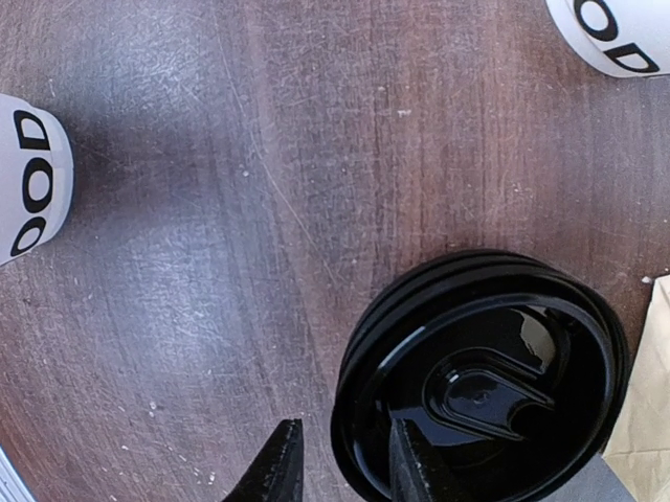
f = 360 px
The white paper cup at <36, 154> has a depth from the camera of 8.9 cm.
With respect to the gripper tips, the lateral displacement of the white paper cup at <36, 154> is 10.7 cm left.
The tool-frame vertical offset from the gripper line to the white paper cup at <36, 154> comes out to 8.1 cm up.
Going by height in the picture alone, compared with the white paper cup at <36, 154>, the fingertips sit lower.
